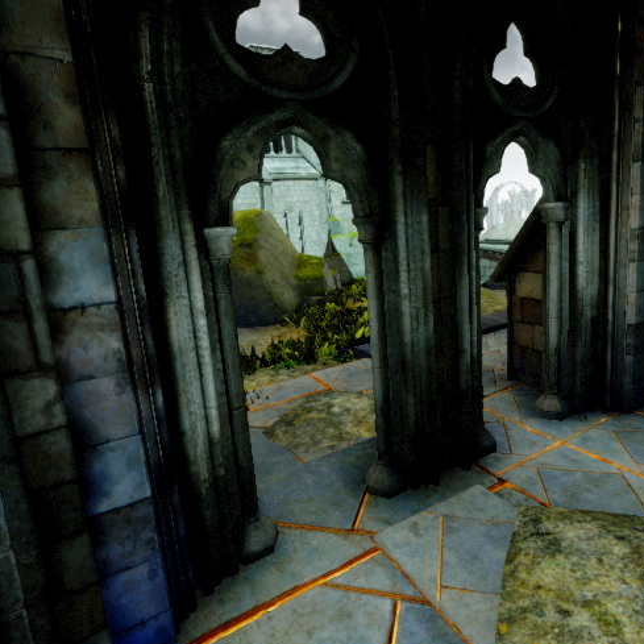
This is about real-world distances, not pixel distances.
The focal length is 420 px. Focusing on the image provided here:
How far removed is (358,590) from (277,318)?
9.25 metres

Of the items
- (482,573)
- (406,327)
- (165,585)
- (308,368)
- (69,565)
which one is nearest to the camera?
(69,565)

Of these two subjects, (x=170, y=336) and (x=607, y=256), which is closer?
(x=170, y=336)

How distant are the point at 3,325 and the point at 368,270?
2178 millimetres

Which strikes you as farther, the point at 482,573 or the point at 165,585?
the point at 482,573

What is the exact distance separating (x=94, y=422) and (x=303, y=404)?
336cm

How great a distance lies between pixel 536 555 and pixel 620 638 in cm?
64

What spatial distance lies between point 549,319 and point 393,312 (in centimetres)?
206

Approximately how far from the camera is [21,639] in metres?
2.04

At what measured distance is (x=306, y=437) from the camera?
14.6ft

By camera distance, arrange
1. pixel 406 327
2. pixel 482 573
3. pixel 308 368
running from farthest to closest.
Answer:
pixel 308 368, pixel 406 327, pixel 482 573

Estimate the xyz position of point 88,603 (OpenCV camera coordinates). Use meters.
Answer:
(-1.11, 1.33, 2.15)

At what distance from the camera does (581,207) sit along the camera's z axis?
395cm

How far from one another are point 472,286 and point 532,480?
5.46 ft

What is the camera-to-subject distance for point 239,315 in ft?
38.9

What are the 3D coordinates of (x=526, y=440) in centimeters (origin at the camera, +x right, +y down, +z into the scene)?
(197, 113, 408)

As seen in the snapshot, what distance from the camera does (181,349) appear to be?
2.43 metres

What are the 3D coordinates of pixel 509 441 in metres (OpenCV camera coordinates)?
(1.81, 1.14, 4.09)

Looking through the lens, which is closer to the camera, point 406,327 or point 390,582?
point 390,582

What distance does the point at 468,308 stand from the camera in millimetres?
3427

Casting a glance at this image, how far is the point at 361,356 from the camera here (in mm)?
7057

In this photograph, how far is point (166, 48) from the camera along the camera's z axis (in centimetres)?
214

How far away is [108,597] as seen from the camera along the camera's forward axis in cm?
223
